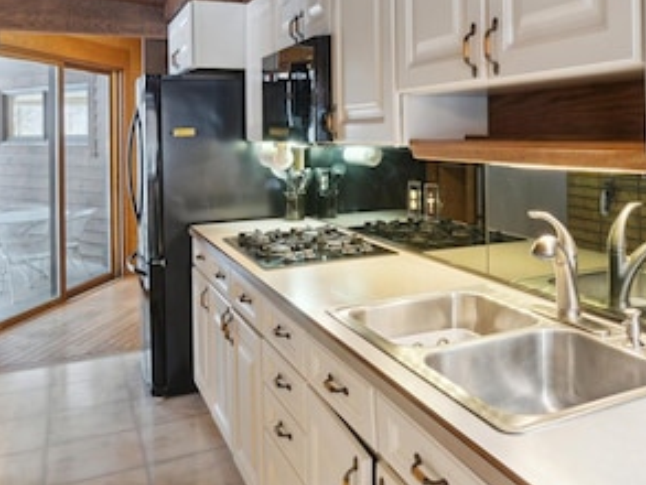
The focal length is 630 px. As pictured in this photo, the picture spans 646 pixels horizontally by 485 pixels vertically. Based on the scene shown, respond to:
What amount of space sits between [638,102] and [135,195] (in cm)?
286

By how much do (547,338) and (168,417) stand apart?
2.35m

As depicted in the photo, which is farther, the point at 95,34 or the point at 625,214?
the point at 95,34

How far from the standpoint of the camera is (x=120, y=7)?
13.3 ft

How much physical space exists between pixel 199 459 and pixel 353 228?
48.9 inches

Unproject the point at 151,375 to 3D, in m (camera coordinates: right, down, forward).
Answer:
(-0.92, 0.70, 3.68)

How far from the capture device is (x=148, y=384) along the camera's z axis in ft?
12.3

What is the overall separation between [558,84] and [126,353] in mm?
3513

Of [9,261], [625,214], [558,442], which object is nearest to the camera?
[558,442]

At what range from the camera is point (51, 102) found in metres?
5.25

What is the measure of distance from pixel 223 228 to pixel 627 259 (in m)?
2.25

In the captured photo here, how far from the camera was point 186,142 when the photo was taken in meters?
3.43

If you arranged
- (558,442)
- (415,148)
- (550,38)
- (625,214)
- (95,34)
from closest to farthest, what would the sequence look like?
1. (558,442)
2. (550,38)
3. (625,214)
4. (415,148)
5. (95,34)

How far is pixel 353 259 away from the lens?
8.40ft

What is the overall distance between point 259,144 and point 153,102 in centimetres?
60

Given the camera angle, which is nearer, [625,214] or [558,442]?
[558,442]

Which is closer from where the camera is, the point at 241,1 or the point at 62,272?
the point at 241,1

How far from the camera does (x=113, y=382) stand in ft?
12.8

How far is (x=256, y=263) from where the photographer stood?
2.43 m

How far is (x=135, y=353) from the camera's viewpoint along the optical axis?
14.4 ft

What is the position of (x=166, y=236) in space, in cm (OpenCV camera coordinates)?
(-81, -5, 347)

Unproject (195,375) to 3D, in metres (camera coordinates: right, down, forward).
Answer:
(-0.67, 0.69, 3.61)

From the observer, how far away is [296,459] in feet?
6.45
